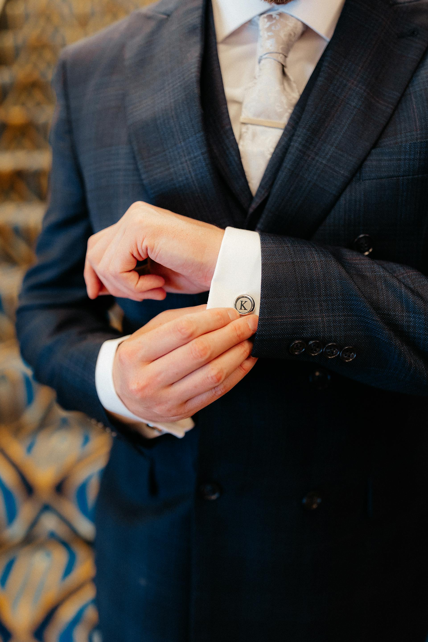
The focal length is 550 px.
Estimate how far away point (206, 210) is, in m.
0.693
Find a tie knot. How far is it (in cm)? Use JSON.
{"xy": [278, 35], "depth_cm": 69.3}
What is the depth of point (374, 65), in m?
0.679
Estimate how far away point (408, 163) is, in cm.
64.8
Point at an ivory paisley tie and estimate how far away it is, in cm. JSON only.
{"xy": [268, 94], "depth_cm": 70.1}
